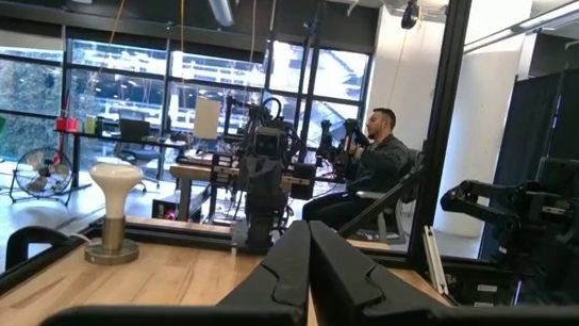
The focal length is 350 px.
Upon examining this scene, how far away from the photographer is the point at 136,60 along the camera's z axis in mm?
4430

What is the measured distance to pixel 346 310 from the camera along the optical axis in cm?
6.6

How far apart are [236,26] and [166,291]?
4.450m

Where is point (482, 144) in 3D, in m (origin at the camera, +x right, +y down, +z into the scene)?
(2.074, -0.196, 3.774)

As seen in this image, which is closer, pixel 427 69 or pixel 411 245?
pixel 411 245

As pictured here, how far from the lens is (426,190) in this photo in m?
0.780

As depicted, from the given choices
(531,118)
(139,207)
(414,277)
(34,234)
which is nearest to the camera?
(34,234)

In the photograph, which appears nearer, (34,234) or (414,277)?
(34,234)

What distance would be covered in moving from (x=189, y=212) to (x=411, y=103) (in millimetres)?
3266

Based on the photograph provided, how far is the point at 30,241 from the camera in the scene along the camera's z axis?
0.616 metres

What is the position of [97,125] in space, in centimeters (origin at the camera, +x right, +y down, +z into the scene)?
(-231.9, -45.4, 408.6)

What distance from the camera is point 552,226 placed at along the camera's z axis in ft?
2.395

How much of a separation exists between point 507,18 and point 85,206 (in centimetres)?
486.8

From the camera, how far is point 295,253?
8.0 centimetres

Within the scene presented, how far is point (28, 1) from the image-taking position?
430.2 cm

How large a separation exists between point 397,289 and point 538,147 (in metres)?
3.019

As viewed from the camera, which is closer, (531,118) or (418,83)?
(531,118)

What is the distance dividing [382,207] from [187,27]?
14.455 feet

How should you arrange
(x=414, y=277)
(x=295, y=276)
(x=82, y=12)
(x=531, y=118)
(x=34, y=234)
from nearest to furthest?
(x=295, y=276) < (x=34, y=234) < (x=414, y=277) < (x=531, y=118) < (x=82, y=12)

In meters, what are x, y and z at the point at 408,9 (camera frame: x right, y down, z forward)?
(1.421, -1.843, 4.256)

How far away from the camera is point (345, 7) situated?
4.654 meters

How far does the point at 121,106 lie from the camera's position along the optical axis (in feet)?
14.511

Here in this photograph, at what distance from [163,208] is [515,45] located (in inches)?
150.05
